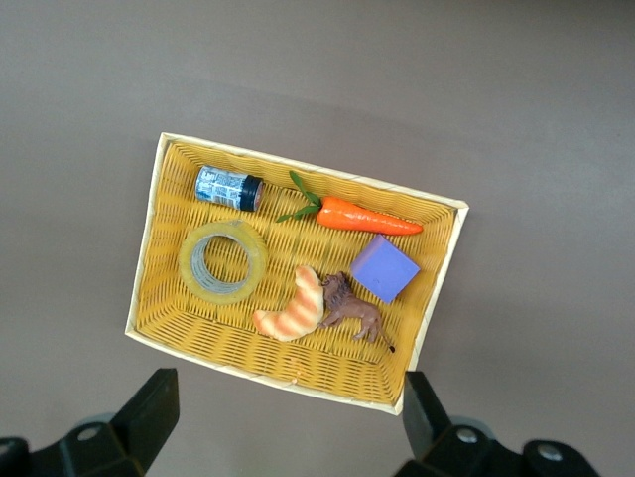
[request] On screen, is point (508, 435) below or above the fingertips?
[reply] Point (508, 435) appears below the fingertips in the 2D image.
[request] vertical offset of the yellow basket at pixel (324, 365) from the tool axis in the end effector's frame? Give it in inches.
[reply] Move the gripper 6.3in down.
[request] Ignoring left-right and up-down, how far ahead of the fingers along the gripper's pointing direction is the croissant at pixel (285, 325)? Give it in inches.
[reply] 13.9in.
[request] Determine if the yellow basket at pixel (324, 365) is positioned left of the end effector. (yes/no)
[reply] No.
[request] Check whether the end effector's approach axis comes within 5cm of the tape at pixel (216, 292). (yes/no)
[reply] No.
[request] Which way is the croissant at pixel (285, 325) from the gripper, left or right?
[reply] Confirmed: left.
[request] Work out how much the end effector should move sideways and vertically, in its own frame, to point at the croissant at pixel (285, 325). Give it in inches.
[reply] Move the gripper 1.3in left and 3.9in down.
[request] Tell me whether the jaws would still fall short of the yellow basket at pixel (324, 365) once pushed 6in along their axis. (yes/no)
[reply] Yes.
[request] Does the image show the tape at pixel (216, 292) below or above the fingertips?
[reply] The tape at pixel (216, 292) appears above the fingertips in the image.
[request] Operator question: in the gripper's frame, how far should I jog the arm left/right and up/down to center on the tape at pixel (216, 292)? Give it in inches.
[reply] The gripper should go 4.9in left and 2.0in down.
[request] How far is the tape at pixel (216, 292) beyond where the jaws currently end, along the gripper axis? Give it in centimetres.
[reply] Looks like 34.9cm.
